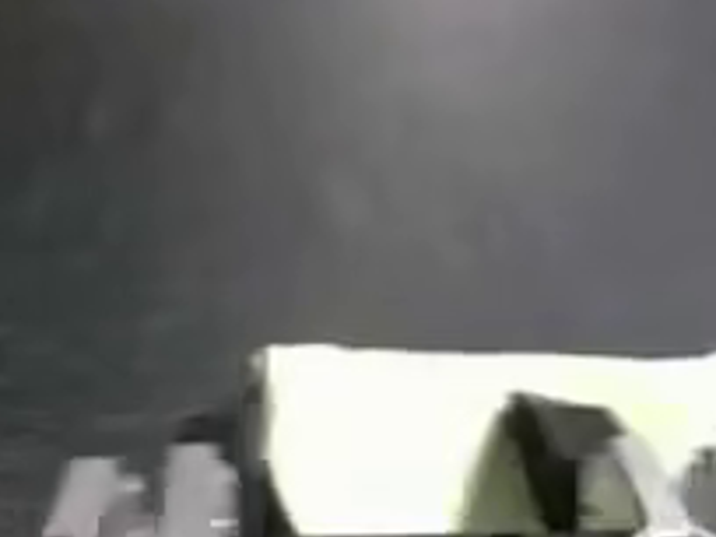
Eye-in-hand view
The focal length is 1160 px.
[request] I want to know how far the spot at (342, 208) is from the camera. No need to be exact. Spell it out.
[reply] Twenty-nine centimetres.
[request] I want to know how far the spot at (335, 279) is from the camera. No need to be exact. Spell it out.
[reply] Twenty-seven centimetres.
[request] I want to know how far the spot at (124, 85) is from the camera. No need to be exact. Spell it out.
[reply] Thirty-three centimetres.
[request] I want to know how far the spot at (198, 40) is from the camera. No need to be exact. Spell it out.
[reply] Thirty-five centimetres.
[request] I want to know how far the spot at (293, 356) is from the camera. No need to be exact. Spell it out.
[reply] Twenty-five centimetres.
[request] I want to know how far the spot at (679, 75) is from the camera. No need to be exact. Spell it out.
[reply] Thirty-five centimetres.
[request] How far does the spot at (373, 78) lie from the point of view of this shot? No need to be exact. Spell it out.
[reply] Thirty-four centimetres.
